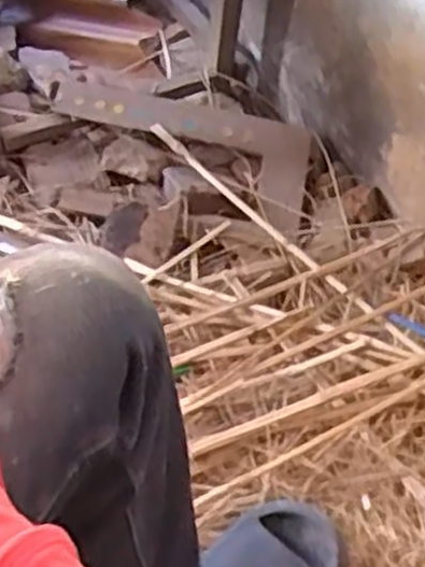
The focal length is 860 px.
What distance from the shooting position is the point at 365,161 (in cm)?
123.8

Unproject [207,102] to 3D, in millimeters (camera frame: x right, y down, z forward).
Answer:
(-8, -276, 1298)

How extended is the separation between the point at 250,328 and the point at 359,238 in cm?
21.9

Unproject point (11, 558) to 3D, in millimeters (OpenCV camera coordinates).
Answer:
(-78, 105, 354)

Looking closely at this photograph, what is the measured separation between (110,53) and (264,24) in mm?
269

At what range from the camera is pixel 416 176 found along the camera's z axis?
3.786 feet

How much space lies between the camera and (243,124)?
127.2cm

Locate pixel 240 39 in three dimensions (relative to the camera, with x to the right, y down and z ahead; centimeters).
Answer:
(4.4, -38.8, 133.6)

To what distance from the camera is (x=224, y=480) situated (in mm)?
980

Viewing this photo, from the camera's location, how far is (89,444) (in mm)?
477

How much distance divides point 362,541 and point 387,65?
1.875 ft

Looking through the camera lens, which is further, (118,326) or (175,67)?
(175,67)

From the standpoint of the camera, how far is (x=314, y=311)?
3.508 ft

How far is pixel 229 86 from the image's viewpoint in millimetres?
1301

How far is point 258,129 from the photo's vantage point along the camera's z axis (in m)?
1.27

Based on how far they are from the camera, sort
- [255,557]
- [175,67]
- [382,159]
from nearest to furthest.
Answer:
[255,557], [382,159], [175,67]

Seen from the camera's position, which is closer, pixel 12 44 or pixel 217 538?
pixel 217 538

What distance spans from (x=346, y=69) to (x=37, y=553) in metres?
0.96

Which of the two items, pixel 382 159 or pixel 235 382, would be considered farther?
pixel 382 159

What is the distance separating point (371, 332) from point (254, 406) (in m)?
0.17

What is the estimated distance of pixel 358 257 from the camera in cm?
111.7

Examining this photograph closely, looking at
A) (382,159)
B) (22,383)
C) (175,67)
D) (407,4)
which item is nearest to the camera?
(22,383)

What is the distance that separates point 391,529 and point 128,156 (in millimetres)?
599
